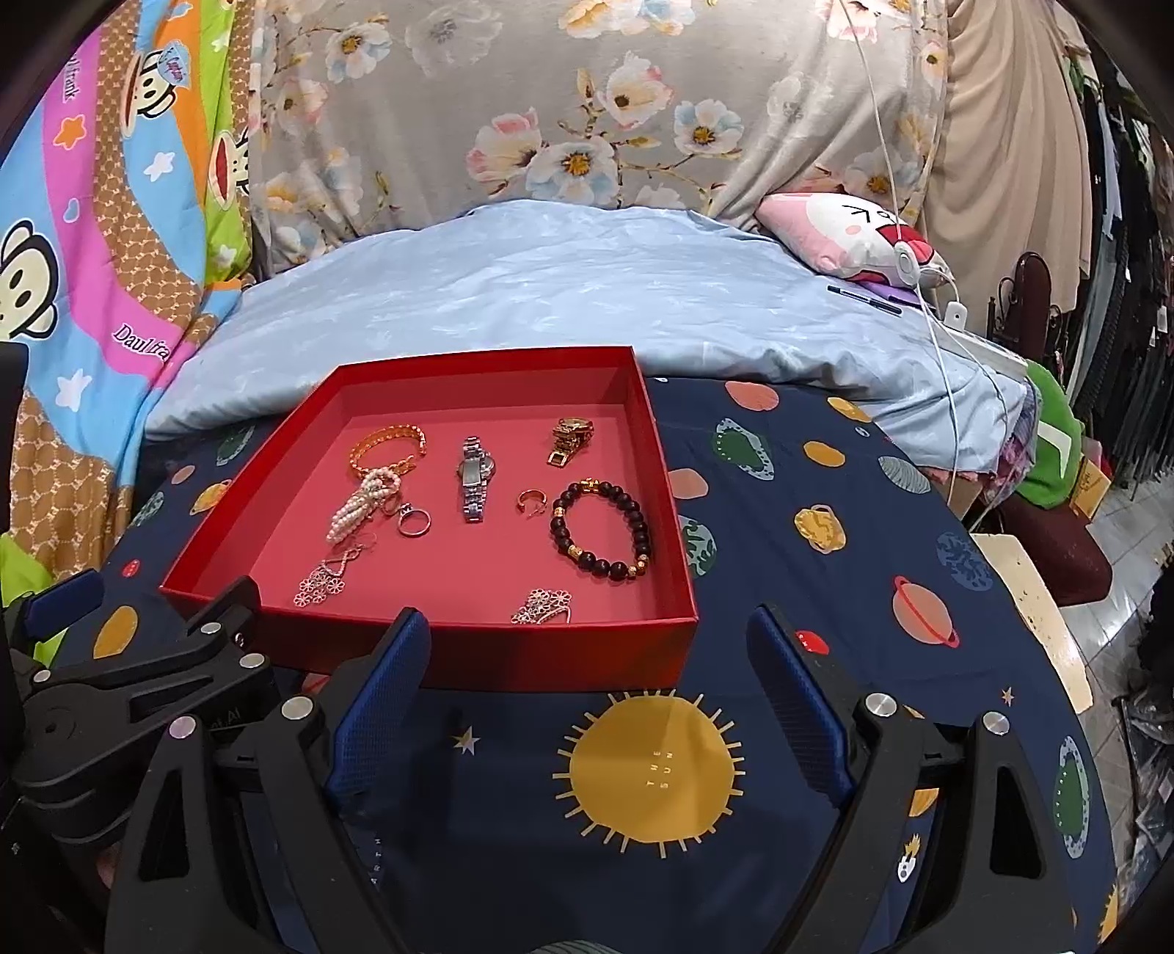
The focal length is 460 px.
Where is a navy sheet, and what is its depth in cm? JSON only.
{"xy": [491, 849], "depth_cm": 12.1}
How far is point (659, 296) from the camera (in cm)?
49.9
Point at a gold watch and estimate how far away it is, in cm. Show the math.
Position in the image: (572, 432)
Edge pixels: (568, 461), (575, 417)
Size in the image = sqrt((575 - 568)^2 + (461 - 417)^2) = 45 px
True size ≈ 3.0 cm
Distance from the camera = focal length * true size / size in the image = 460 * 3.0 / 45 = 30.7 cm
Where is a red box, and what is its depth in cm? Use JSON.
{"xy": [467, 574], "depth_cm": 22.1}
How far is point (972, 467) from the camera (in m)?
0.39
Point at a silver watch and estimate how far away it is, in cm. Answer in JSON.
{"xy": [475, 468], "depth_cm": 26.8}
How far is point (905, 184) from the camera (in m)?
0.73
